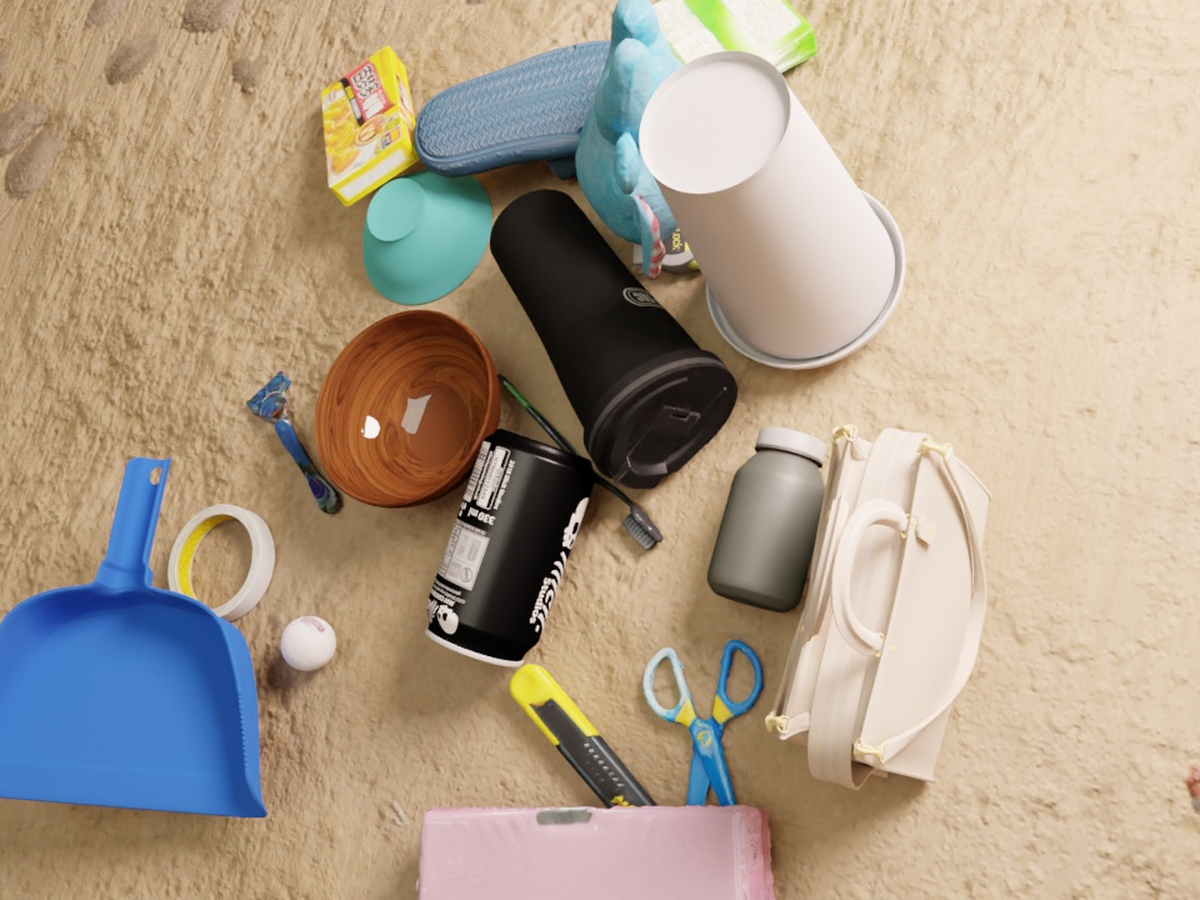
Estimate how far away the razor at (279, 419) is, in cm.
92.1
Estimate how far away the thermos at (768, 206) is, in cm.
68.4
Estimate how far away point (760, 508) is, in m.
0.69
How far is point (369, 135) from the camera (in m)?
0.93
